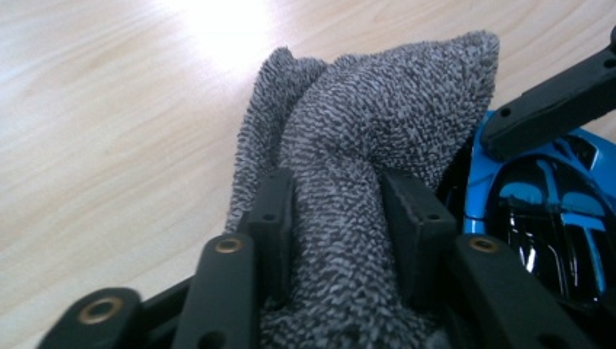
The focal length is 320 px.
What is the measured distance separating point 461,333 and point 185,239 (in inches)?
4.08

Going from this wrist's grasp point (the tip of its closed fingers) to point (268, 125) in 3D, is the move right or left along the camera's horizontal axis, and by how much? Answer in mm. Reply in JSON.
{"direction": "left", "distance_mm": 25}

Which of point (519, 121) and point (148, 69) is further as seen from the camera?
point (148, 69)

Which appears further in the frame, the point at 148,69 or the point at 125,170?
the point at 148,69

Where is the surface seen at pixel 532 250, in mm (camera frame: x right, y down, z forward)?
(67, 23, 93)

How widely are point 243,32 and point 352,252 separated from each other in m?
0.157

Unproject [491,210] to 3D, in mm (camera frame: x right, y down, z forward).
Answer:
(63, 12, 108)

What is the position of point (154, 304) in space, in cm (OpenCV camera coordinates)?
(-3.2, 2.7, 6.4)

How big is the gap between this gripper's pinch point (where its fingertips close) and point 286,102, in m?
0.040

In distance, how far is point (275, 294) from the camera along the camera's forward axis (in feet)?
0.243

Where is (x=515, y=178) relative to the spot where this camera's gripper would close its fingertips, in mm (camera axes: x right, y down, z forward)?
(66, -6, 1)

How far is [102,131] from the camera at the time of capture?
15.2cm

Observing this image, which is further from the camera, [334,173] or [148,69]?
[148,69]

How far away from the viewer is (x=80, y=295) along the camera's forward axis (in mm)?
117

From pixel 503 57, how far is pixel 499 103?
3.6cm

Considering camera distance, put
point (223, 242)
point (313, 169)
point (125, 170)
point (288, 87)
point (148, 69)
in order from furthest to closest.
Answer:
point (148, 69), point (125, 170), point (288, 87), point (313, 169), point (223, 242)

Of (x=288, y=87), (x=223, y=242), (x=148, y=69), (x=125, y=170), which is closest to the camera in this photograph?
(x=223, y=242)

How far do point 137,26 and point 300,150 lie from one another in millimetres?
157

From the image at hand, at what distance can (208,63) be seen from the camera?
0.571 ft

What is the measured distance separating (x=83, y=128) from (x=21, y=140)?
28 mm

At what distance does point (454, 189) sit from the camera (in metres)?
0.110

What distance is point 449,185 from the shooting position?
0.349ft

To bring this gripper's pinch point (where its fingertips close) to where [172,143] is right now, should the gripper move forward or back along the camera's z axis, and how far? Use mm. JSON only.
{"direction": "forward", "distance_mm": 36}

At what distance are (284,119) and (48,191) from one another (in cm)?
10.9

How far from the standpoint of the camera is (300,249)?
0.081 meters

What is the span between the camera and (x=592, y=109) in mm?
96

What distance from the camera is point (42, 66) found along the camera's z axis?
0.172 meters
